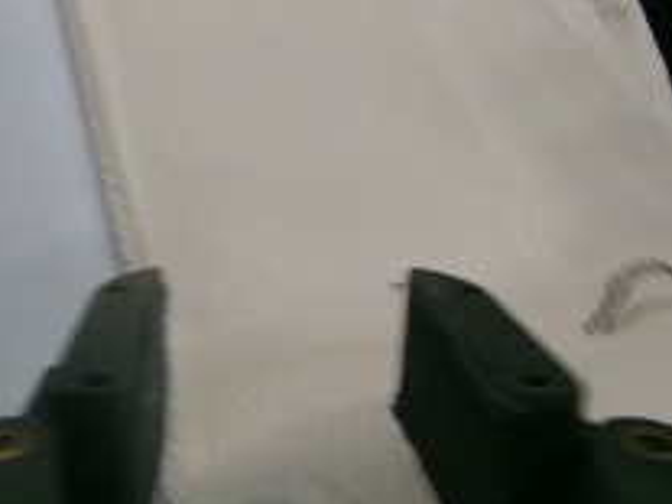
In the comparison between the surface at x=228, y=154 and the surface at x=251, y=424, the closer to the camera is the surface at x=251, y=424.
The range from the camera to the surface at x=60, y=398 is 69 mm.
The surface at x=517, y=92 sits 391 mm from the camera.
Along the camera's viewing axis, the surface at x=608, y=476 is 67 mm out.
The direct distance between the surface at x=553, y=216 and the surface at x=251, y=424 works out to 216 mm.
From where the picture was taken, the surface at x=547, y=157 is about 374 mm away.
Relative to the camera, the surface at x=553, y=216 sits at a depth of 347 mm.
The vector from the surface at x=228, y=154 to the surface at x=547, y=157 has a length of 201 mm.
